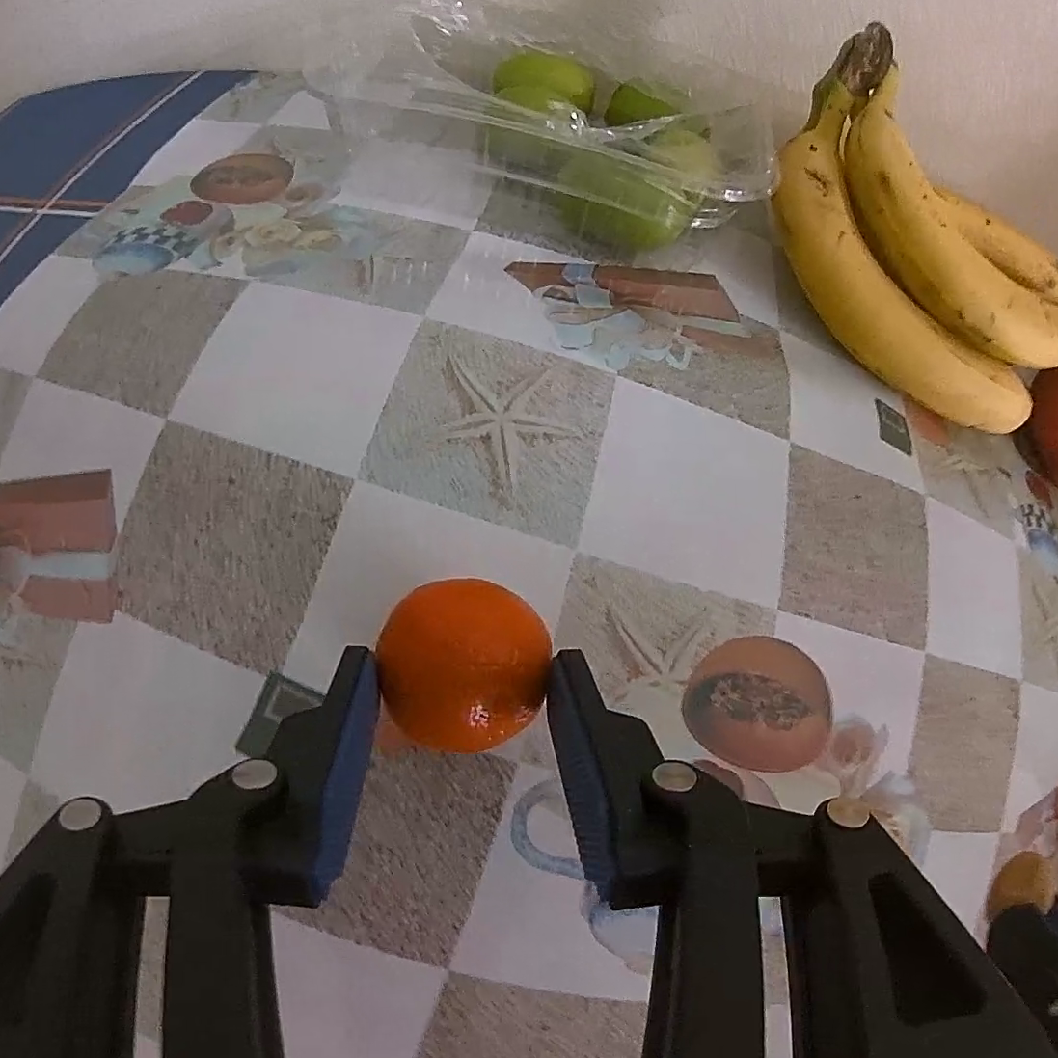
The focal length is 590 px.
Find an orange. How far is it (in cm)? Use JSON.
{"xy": [464, 653], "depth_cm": 11.5}
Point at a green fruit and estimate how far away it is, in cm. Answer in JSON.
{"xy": [560, 74], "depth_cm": 22.9}
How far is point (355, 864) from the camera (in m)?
0.132
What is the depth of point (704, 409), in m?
0.188
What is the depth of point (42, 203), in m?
0.236
